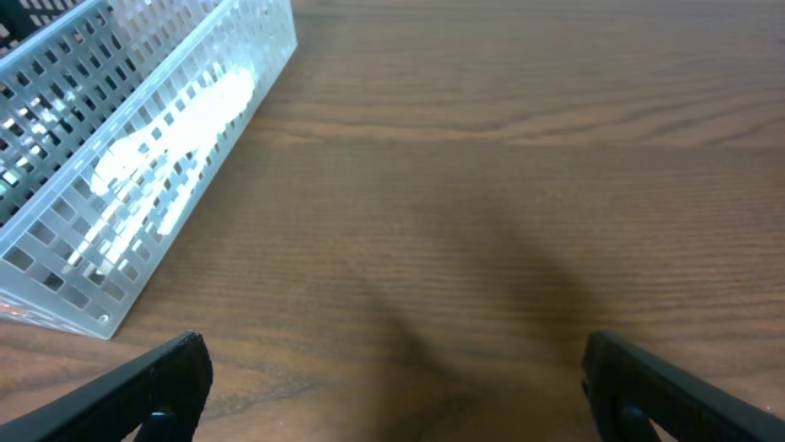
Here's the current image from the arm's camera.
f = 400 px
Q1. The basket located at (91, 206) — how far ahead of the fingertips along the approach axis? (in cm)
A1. 10.8

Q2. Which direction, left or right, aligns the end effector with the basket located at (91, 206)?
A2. left

